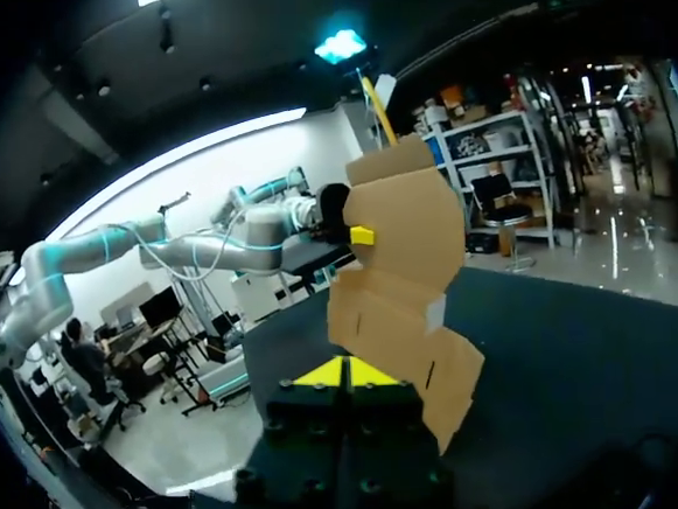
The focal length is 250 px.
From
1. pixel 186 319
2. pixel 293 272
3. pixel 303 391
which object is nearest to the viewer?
pixel 303 391

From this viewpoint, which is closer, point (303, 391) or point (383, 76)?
point (303, 391)

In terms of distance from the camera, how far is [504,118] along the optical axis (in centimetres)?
170.6

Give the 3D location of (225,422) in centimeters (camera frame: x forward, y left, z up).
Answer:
(131.5, 82.5, -119.3)

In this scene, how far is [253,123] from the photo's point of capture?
108.49 inches

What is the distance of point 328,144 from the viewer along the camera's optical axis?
3576 mm

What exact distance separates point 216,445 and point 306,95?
429.6cm

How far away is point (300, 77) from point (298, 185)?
2805 millimetres

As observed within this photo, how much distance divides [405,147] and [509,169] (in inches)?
99.62

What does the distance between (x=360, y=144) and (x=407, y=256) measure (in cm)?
364.8

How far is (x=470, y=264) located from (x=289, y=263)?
1765 mm

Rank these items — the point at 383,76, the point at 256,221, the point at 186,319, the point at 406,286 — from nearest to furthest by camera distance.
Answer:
the point at 406,286, the point at 256,221, the point at 383,76, the point at 186,319

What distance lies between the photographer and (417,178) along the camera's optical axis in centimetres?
26.3

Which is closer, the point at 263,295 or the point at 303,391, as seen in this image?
the point at 303,391

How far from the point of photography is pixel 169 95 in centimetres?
203.3

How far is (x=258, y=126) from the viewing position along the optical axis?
2925 millimetres

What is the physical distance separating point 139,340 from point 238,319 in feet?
5.010

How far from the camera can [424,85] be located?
9.185ft

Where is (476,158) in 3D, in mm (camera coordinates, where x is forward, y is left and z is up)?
(2208, -1488, 1064)

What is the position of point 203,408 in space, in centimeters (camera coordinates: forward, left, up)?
(150.5, 113.7, -125.9)

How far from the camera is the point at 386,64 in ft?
9.023

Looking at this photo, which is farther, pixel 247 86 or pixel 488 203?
pixel 247 86

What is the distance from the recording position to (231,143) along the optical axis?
295.1cm
